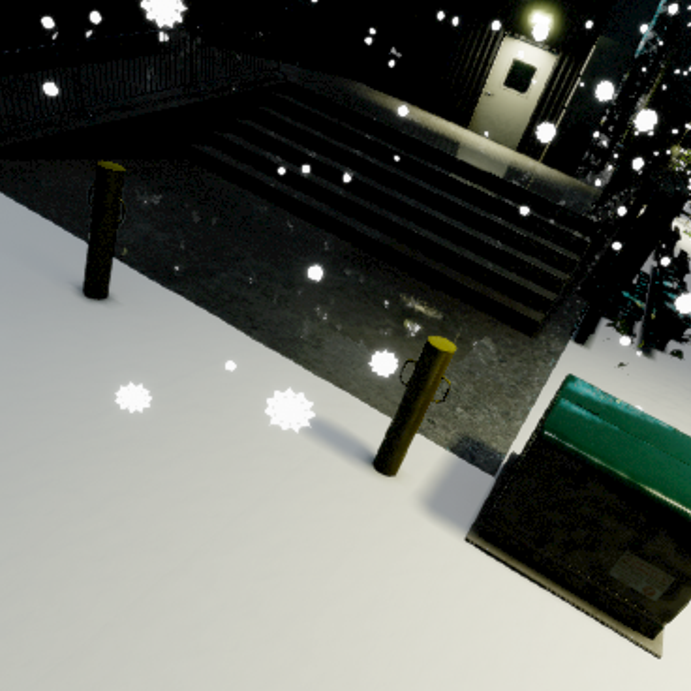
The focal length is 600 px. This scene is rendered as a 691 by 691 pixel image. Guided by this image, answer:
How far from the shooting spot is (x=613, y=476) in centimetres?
367

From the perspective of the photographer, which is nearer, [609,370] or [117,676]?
[117,676]

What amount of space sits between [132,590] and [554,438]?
2.66m

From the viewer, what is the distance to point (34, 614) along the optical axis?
280 centimetres

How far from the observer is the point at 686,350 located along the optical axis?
1135 centimetres

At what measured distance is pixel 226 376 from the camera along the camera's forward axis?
16.8ft

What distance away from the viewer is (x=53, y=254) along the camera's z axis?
6012 mm

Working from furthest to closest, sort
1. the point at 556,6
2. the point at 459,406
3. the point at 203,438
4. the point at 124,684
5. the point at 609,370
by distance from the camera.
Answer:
the point at 556,6, the point at 609,370, the point at 459,406, the point at 203,438, the point at 124,684

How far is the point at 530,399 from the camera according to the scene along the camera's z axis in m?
6.89

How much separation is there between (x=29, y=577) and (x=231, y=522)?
111cm

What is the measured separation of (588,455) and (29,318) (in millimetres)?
4316

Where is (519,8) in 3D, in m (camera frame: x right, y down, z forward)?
(4.48, -8.48, 15.90)

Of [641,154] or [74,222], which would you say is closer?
[74,222]

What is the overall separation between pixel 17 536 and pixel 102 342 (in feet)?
6.85

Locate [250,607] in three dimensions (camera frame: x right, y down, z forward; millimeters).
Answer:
(-508, 1434, 3181)

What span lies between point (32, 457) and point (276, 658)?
1.91 meters

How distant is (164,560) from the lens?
3.29m

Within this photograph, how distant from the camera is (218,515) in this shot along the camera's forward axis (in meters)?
3.69

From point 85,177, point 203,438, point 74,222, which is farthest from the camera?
point 85,177

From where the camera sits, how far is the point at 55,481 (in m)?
3.55

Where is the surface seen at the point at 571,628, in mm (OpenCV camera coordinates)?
(1507, 1888, 3748)

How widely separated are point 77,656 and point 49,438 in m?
1.55

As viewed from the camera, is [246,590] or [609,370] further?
[609,370]
